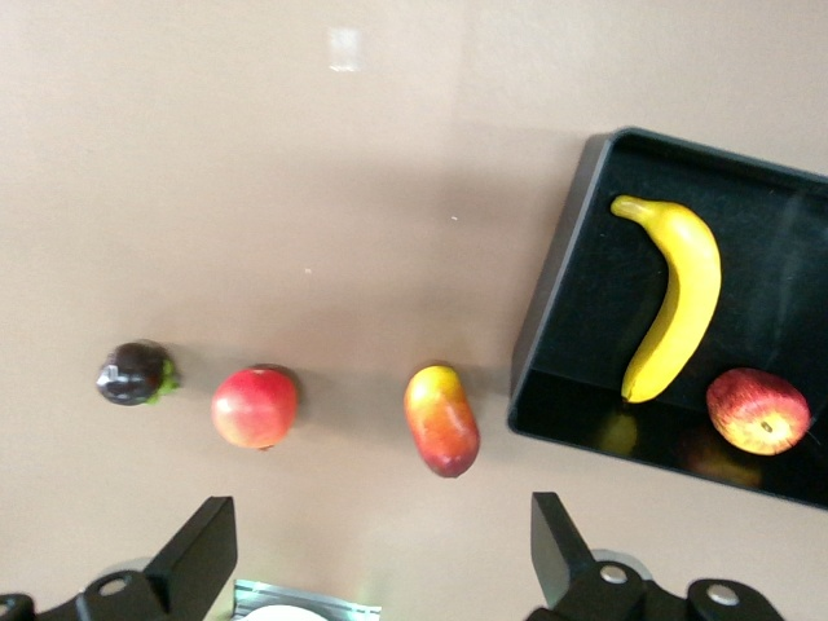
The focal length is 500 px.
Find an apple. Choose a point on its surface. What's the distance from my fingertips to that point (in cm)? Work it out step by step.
Where the fingertips would meet: pixel (386, 505), depth ≈ 16.4 cm
Apple: pixel (757, 410), depth ≈ 41.8 cm
Ahead = object depth − fingertip depth = 41.8 − 16.4 = 25.4 cm
Right of the fingertips ≈ 29.6 cm
Down from the fingertips ≈ 1.7 cm
Straight-line distance = √(ahead² + right² + down²) = √(25.4² + 29.6² + 1.7²) = 39.0 cm
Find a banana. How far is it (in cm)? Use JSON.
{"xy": [679, 233], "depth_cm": 39.2}
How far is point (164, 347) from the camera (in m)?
0.523
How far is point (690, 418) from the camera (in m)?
0.479
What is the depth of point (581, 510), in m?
0.558
